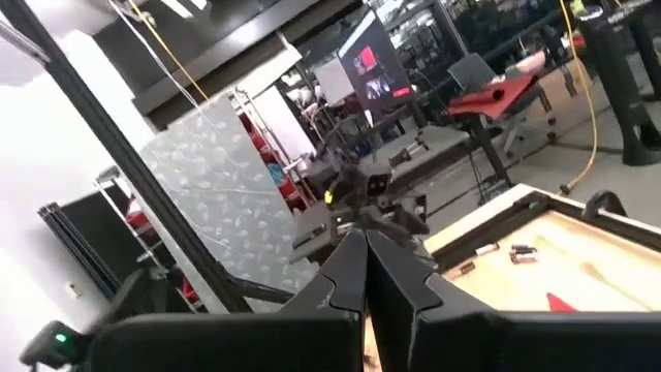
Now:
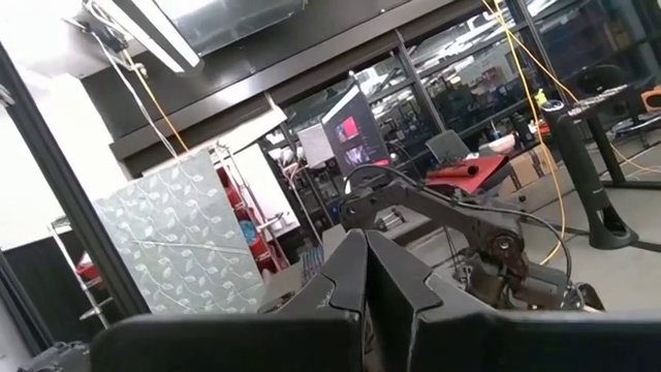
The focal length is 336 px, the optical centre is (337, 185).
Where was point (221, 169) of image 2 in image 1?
[243, 115]
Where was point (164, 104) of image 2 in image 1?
[178, 54]
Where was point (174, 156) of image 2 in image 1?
[195, 106]
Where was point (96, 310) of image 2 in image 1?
[149, 253]
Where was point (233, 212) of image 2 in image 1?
[260, 155]
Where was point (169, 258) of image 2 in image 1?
[206, 204]
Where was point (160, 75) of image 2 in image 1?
[169, 23]
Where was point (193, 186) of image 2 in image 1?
[218, 133]
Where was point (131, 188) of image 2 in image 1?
[160, 140]
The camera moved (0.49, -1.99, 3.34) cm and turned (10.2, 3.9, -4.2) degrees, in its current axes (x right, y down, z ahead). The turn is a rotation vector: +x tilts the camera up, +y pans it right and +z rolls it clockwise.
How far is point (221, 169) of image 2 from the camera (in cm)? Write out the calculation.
Match in image 1: (243, 115)
Lens distortion: small
With the camera's turn undone = (243, 115) rotated by (-10.2, -3.9, 4.2) degrees = (223, 167)
Disparity in x = 223 - 221 = 2 px, too small to triangulate
Estimated depth ≈ 236.6 cm
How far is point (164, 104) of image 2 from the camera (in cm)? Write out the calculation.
Match in image 1: (178, 54)
Lens distortion: small
With the camera's turn undone = (178, 54) rotated by (-10.2, -3.9, 4.2) degrees = (167, 104)
Disparity in x = 167 - 164 = 3 px, too small to triangulate
Estimated depth ≈ 334.0 cm
